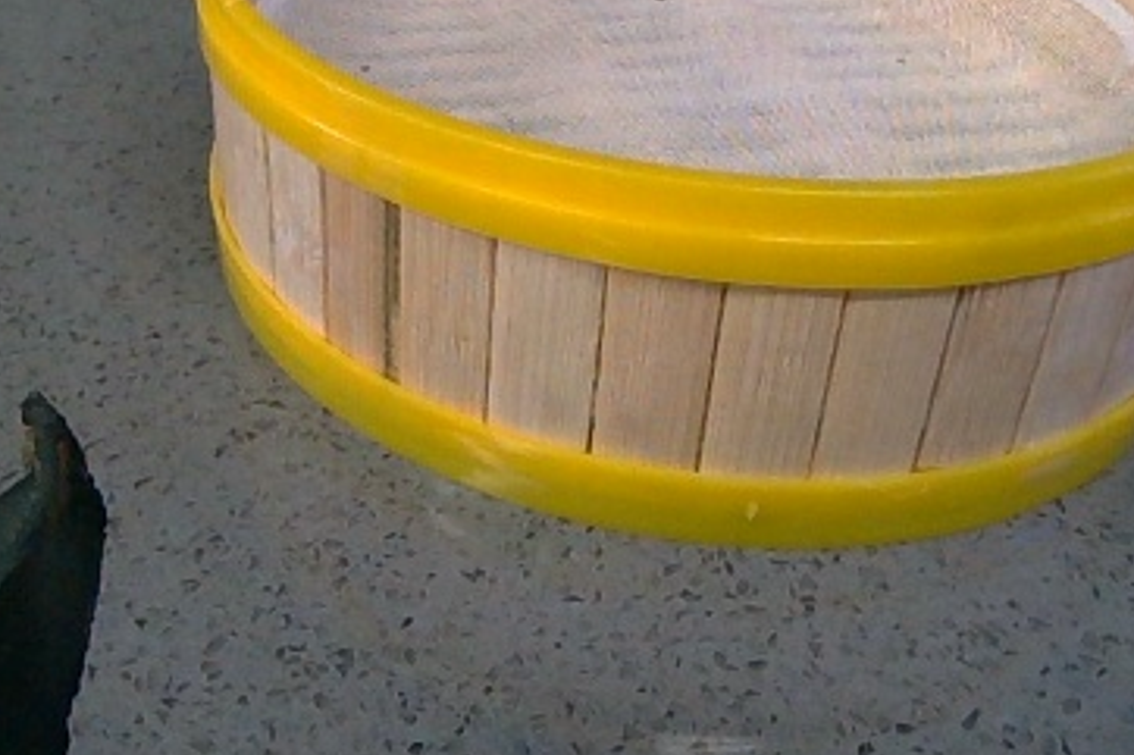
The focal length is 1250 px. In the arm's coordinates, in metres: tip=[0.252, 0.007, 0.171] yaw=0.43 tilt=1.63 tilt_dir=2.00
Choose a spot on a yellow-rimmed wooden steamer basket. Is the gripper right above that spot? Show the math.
Yellow-rimmed wooden steamer basket: pixel (631, 343)
Spot straight below the gripper: below the image
Error right in the image ~ 0.013 m
Error up in the image ~ 0.078 m
Image right, in the arm's axes = (cos(yaw), sin(yaw)) = (cos(0.43), sin(0.43)) = (0.909, 0.417)
Image up, in the arm's axes = (-sin(yaw), cos(yaw)) = (-0.417, 0.909)
Move = error right * image right + error up * image up = 0.013 * (0.909, 0.417) + 0.078 * (-0.417, 0.909) = (-0.021, 0.076) m
Goal = tip + move = (0.252, 0.007) + (-0.021, 0.076) = (0.231, 0.083) m
Distance to move = sqrt((-0.021)**2 + 0.076**2) = 0.079 m
Lined up (within 0.02 m)? 0.079 >= 0.02, so no
